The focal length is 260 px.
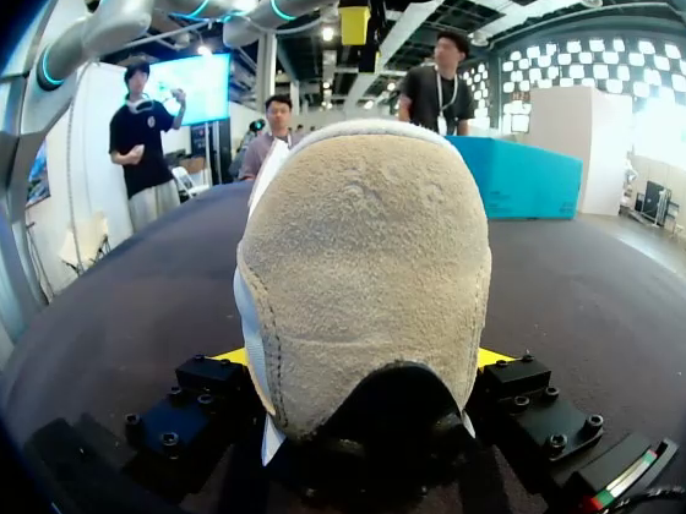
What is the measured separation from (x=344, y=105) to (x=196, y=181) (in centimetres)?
384.8

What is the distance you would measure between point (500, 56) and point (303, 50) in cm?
461.8

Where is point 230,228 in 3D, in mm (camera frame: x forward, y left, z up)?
(370, 173, 43)

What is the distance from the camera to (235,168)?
3974mm

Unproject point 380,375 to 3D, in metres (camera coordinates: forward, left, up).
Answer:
(0.051, -0.008, -0.026)

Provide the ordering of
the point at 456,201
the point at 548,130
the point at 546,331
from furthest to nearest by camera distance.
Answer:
the point at 548,130 > the point at 546,331 > the point at 456,201

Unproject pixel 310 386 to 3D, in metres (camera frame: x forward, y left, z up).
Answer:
(0.054, 0.008, -0.030)

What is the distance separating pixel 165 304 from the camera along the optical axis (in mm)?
190

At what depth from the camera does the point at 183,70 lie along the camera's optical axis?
1429 mm

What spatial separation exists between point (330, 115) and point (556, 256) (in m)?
6.125

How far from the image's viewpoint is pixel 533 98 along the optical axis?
11.070ft

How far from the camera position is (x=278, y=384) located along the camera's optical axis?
56mm

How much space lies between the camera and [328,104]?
543.4 centimetres

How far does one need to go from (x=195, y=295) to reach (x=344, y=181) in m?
0.211

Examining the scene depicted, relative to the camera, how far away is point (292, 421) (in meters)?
0.056

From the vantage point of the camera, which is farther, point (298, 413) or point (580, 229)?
point (580, 229)

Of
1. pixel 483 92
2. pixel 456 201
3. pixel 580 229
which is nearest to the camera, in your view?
pixel 456 201

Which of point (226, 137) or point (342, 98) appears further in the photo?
point (342, 98)

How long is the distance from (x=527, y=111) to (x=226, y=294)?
596.1 cm

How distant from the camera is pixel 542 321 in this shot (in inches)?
5.96

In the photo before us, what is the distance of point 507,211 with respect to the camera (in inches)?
14.93

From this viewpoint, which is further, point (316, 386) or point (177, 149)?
point (177, 149)

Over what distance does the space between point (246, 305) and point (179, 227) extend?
0.437m
